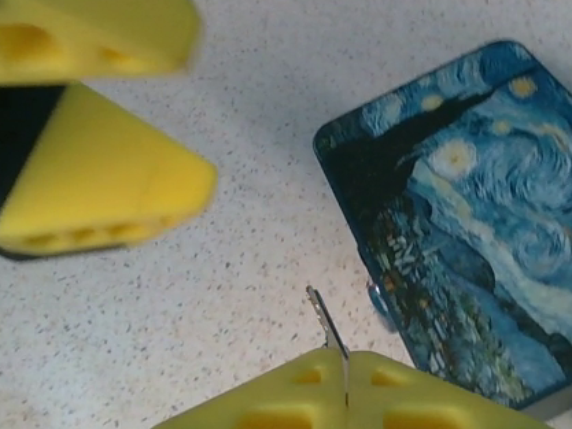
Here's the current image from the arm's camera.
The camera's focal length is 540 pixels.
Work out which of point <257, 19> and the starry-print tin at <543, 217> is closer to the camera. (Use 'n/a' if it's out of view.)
the starry-print tin at <543, 217>
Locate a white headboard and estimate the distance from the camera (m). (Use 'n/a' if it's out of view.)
n/a
